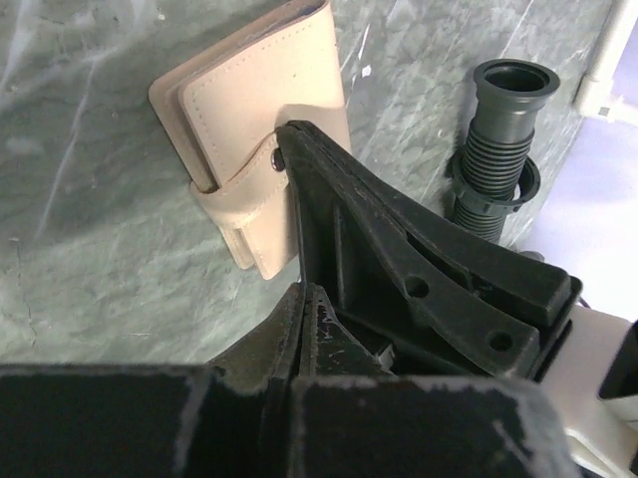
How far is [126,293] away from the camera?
0.177 meters

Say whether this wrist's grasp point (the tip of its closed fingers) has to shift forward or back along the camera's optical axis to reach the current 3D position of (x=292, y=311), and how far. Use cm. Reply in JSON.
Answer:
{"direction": "back", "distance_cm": 3.6}

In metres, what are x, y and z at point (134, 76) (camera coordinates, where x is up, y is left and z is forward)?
(0.053, 0.060, 0.139)

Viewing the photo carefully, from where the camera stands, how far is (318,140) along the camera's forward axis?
0.176 meters

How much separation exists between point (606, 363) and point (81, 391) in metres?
0.156

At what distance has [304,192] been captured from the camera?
188 mm

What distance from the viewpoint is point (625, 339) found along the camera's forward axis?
138 mm

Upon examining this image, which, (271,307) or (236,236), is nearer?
(236,236)

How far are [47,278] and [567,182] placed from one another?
0.798 metres

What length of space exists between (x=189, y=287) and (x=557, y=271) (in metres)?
0.155

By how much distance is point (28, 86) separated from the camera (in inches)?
4.73

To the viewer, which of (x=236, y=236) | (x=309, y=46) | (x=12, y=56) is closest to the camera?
(x=12, y=56)

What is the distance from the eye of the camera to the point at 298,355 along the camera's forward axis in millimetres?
86

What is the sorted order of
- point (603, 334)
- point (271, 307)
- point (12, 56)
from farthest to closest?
point (271, 307)
point (603, 334)
point (12, 56)

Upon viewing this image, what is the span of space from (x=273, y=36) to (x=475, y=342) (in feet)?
0.425

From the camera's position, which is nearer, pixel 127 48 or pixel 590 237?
pixel 127 48

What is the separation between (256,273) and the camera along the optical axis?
234 mm

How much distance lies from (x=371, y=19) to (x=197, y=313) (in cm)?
16.7

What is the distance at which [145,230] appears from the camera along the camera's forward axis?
0.557ft

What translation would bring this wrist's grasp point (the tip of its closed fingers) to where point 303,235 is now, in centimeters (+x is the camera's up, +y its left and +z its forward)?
(2.0, 0.3, 4.7)

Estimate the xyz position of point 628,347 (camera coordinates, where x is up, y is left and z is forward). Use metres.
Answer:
(-0.035, -0.099, 0.135)

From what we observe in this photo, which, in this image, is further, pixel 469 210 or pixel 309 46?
pixel 469 210

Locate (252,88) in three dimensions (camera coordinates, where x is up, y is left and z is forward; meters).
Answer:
(0.057, 0.025, 0.162)

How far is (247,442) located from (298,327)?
0.167 ft

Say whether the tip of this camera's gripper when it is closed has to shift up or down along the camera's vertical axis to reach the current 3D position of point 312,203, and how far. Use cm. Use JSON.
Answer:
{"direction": "up", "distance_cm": 3.4}

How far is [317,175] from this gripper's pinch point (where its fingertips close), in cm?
5.3

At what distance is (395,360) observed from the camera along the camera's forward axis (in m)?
0.173
